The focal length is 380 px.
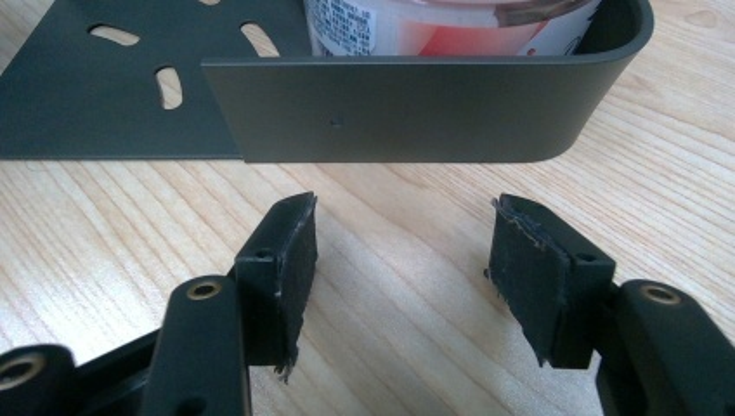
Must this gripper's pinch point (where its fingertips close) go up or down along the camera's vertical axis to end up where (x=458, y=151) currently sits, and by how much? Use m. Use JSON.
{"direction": "up", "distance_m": 0.025}

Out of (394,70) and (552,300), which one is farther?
(394,70)

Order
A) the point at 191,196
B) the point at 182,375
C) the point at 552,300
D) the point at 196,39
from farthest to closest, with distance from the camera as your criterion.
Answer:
the point at 196,39
the point at 191,196
the point at 552,300
the point at 182,375

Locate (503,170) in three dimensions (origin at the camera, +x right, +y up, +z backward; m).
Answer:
(0.046, 0.012, -0.126)

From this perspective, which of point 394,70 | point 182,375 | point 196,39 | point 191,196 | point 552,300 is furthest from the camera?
point 196,39

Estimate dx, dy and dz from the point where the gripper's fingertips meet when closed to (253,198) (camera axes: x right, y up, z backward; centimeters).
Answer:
(-4.5, 0.9, -0.8)

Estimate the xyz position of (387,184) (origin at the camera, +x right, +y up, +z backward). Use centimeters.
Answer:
(0.7, 0.8, -12.3)

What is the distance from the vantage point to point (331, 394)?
0.302ft

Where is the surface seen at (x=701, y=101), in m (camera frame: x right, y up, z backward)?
(0.127, 0.040, -0.142)

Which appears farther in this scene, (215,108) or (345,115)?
(215,108)

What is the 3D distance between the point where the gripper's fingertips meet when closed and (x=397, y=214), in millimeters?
7

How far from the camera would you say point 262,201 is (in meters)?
0.120

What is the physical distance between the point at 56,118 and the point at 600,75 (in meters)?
0.179

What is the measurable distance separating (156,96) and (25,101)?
49 mm

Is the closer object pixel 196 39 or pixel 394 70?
pixel 394 70

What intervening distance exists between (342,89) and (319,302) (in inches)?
2.28

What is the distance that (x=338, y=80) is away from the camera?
97 mm

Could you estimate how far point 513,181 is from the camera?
124mm

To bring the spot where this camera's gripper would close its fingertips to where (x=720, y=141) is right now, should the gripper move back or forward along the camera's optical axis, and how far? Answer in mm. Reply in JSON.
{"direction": "forward", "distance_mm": 20}

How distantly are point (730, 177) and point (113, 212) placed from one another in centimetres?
20.1

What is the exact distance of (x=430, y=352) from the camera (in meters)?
0.097

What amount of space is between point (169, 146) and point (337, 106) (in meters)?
0.066

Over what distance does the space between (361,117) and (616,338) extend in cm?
7.9

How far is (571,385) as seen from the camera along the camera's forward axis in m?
0.093

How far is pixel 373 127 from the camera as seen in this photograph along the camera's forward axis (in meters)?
0.112

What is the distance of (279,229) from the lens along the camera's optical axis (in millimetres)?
75

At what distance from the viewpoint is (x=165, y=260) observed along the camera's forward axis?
0.361 ft
